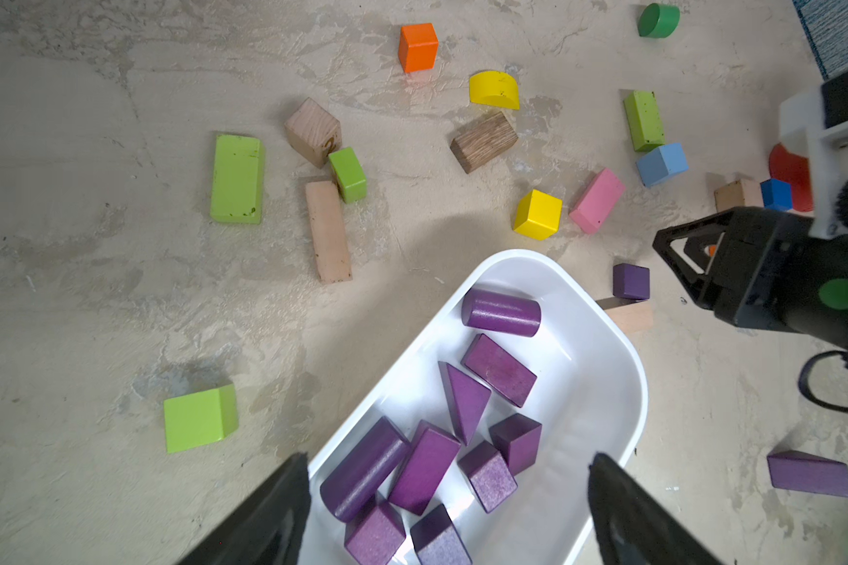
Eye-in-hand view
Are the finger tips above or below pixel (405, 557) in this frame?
above
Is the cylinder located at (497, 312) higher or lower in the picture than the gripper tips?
higher
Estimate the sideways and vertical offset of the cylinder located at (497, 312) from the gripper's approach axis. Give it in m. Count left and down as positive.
(-0.036, 0.046)
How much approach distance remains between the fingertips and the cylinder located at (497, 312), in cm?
15.5
